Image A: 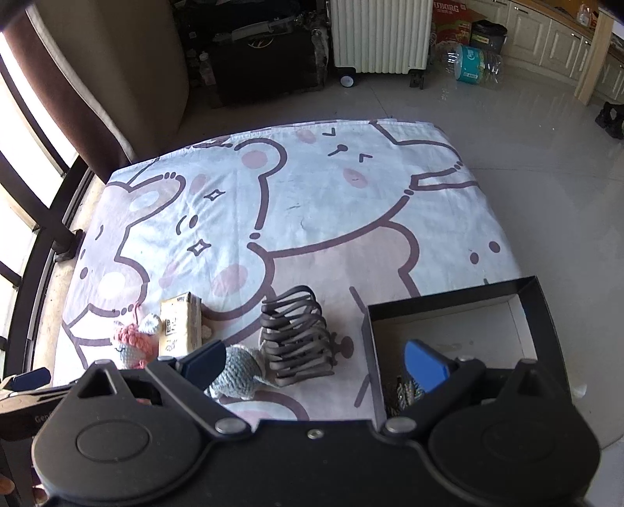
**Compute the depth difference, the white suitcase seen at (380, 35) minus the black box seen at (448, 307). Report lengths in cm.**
44.7

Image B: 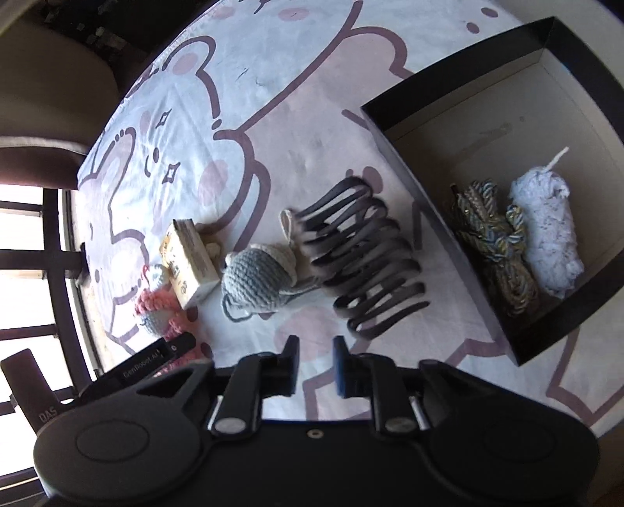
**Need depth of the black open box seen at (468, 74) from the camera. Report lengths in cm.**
15.6

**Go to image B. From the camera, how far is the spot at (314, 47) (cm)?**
24.0

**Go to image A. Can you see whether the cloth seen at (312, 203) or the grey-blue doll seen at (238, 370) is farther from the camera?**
cloth

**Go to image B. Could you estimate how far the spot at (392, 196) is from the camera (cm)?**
21.6

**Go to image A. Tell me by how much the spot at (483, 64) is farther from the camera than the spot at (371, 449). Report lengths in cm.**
77.1

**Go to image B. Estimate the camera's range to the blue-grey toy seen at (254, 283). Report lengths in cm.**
20.1

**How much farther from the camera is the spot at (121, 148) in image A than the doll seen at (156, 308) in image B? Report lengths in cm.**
21.9

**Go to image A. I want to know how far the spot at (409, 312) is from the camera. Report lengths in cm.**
28.6

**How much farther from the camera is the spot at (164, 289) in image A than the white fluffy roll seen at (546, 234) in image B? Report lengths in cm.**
21.5

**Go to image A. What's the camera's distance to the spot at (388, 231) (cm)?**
37.4

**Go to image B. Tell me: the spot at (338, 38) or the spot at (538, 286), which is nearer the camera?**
spot at (538, 286)

